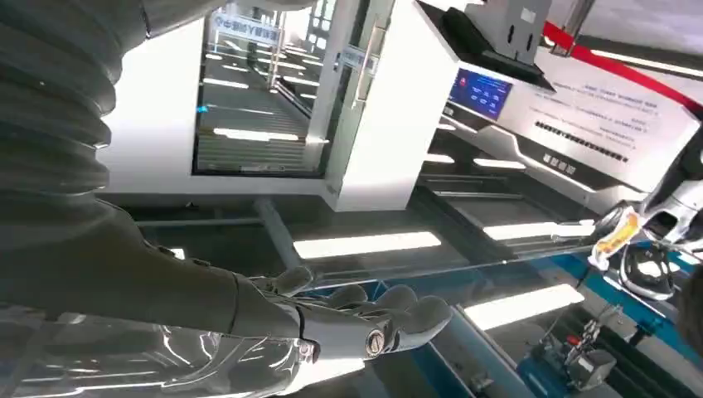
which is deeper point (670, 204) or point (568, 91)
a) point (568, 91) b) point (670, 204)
a)

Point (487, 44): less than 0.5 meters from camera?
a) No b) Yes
a)

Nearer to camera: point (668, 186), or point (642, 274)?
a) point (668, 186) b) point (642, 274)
a)

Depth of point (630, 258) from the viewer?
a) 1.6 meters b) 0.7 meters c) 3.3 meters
a)

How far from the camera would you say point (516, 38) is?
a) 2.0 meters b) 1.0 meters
b)

